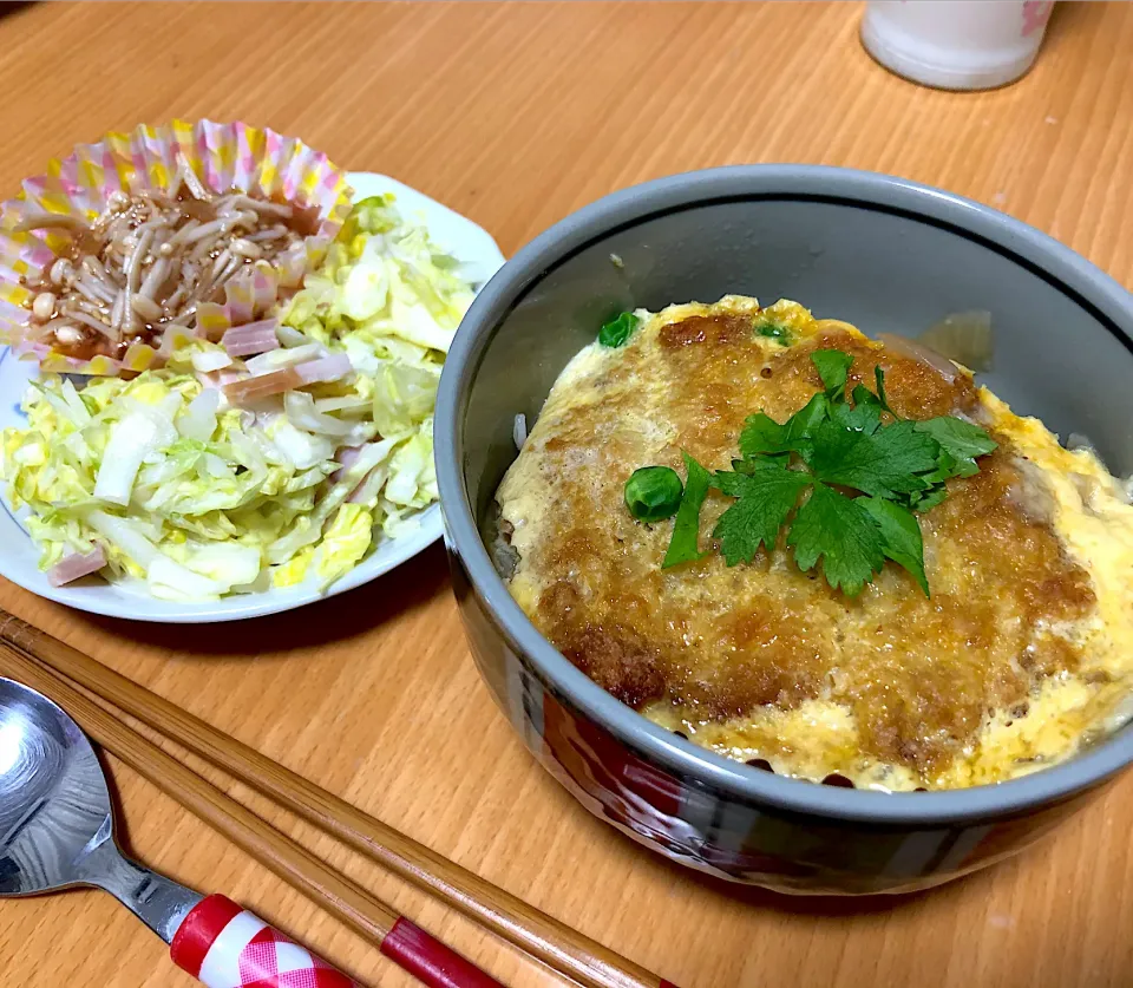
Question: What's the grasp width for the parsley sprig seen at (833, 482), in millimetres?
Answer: I'd say 49 mm.

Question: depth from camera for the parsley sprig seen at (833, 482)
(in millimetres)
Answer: Depth: 280 mm.

